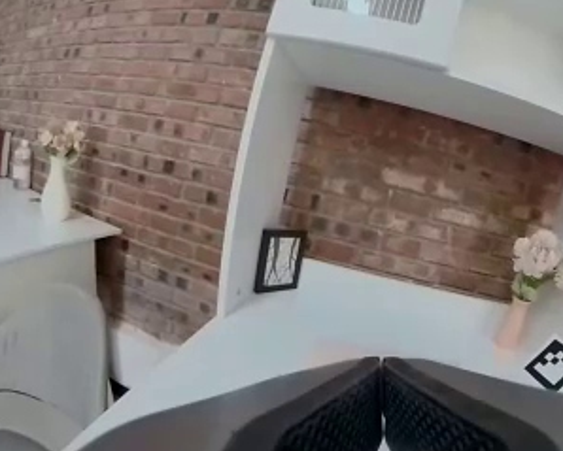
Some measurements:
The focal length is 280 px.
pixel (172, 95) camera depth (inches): 34.5
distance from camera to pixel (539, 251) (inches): 15.9
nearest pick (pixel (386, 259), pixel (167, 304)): pixel (386, 259)
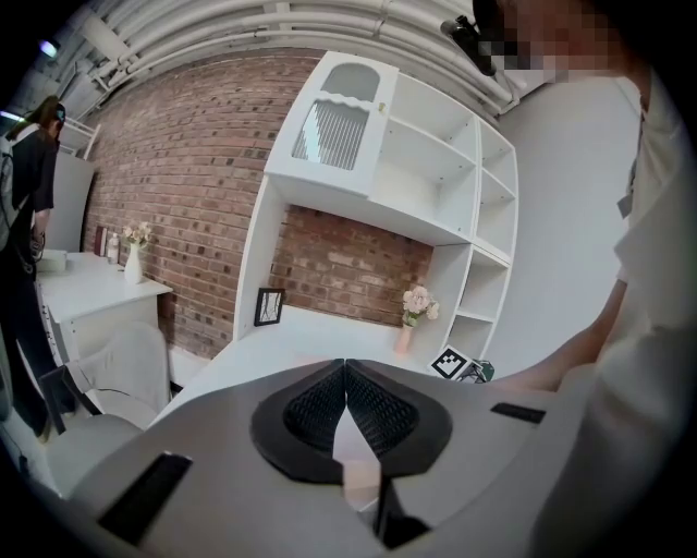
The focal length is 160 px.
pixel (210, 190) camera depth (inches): 24.6
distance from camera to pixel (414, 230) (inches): 23.2
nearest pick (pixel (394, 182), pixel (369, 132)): pixel (369, 132)
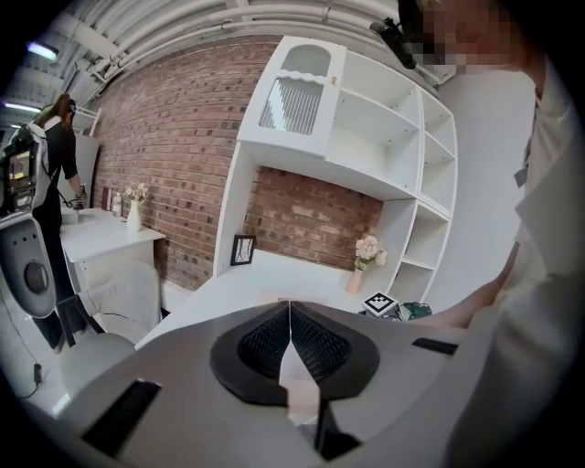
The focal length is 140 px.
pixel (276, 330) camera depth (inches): 3.3
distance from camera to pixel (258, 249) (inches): 30.9
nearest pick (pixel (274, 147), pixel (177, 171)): pixel (274, 147)
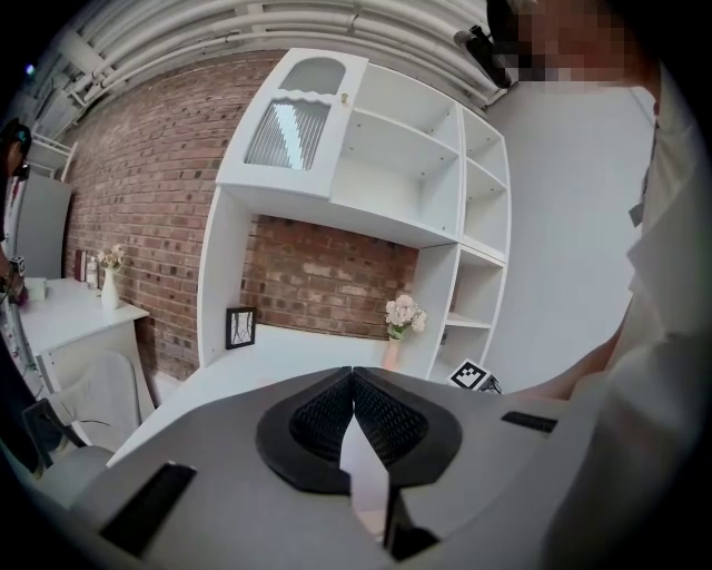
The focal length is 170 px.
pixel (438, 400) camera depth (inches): 2.5
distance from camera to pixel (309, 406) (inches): 2.5
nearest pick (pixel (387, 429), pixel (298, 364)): pixel (387, 429)
